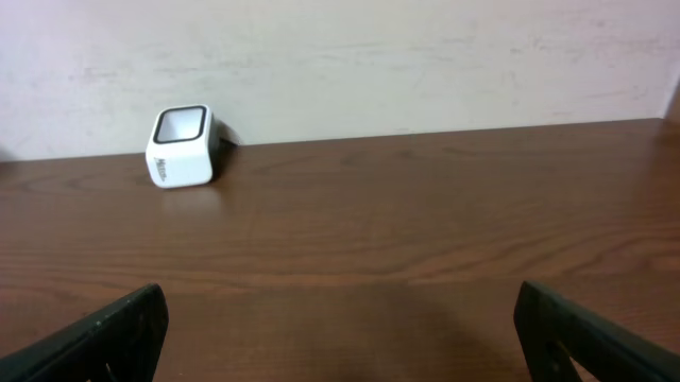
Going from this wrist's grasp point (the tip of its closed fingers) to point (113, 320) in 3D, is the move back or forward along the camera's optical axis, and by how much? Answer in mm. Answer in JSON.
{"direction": "back", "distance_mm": 22}

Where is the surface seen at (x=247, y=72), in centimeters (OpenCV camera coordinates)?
(-14.3, -18.6, 54.7)

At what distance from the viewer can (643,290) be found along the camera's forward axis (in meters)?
0.285

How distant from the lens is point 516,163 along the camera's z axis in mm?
480

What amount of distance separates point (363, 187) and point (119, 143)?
463 millimetres

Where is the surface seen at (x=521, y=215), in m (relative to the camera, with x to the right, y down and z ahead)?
(0.205, 0.029, 0.383)

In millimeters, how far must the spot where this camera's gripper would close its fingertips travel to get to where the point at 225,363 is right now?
209

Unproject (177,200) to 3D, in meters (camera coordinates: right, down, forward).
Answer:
(-0.219, 0.014, 0.474)

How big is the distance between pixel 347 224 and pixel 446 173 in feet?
0.565

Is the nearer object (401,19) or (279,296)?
(279,296)

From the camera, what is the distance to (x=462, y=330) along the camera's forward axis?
0.266 m

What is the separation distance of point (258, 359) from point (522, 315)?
22.2 centimetres

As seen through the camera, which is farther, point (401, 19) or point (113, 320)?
point (401, 19)

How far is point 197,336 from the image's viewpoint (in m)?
0.282

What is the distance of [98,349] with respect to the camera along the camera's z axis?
0.066m

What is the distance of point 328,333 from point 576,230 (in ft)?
0.908

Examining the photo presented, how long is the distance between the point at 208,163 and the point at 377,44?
1.004ft

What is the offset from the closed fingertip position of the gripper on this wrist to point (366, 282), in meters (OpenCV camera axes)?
(0.027, 0.051, 0.223)

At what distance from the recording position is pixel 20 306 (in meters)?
0.328

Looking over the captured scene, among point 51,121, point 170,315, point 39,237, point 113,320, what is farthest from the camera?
point 51,121

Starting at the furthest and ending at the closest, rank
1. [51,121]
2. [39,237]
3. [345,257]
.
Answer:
1. [51,121]
2. [39,237]
3. [345,257]

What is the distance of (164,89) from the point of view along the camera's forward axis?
564mm

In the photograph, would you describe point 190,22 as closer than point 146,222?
No

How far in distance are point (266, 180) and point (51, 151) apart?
1.462 ft

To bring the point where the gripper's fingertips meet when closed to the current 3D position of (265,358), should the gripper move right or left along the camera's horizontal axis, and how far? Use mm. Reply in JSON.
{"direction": "left", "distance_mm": 54}

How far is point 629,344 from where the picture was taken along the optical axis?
0.210ft

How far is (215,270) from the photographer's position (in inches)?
13.73
